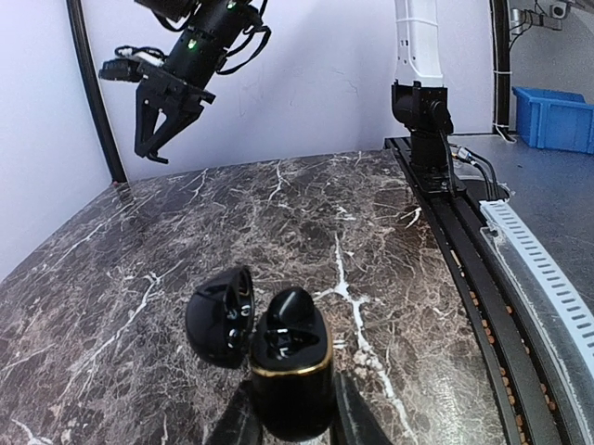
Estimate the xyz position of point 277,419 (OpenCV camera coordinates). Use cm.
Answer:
(-0.3, 5.0, 7.1)

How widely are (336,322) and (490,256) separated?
0.183m

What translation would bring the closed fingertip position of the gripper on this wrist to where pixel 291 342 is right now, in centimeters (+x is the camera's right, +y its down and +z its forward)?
(-0.2, -2.3, -1.3)

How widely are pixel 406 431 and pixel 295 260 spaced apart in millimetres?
222

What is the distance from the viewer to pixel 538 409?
0.481ft

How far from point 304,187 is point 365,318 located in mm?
297

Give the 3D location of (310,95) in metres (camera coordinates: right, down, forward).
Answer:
(0.047, -0.284, 0.670)

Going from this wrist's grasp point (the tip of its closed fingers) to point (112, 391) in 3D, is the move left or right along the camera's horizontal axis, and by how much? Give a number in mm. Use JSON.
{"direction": "left", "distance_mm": 156}

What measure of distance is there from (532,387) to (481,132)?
2.163 ft

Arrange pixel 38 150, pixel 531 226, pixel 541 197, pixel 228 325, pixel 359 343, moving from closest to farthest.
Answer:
pixel 228 325 → pixel 359 343 → pixel 531 226 → pixel 541 197 → pixel 38 150

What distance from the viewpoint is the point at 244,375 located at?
230 millimetres

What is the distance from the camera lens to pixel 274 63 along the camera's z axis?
2.107ft

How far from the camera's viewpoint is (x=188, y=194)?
586 millimetres

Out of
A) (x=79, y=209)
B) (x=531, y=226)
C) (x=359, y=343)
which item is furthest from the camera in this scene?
(x=79, y=209)

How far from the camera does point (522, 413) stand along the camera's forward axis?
0.495 feet

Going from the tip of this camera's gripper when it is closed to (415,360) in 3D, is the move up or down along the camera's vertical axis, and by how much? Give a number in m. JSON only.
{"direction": "down", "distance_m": 0.050}

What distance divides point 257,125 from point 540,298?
2.142ft

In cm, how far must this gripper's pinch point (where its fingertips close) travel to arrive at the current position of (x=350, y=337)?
16.7

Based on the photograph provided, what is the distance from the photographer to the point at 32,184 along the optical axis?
1.725 feet

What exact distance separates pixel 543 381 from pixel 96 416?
1.169ft

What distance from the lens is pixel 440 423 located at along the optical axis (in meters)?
0.165

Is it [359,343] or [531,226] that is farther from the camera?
[531,226]

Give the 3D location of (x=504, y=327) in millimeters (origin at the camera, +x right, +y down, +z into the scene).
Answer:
(181, 88, 216)

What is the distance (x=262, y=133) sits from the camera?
2.381ft

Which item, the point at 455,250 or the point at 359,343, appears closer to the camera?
the point at 359,343

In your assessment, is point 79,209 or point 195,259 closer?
point 195,259

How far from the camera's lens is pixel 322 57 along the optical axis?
2.043 feet
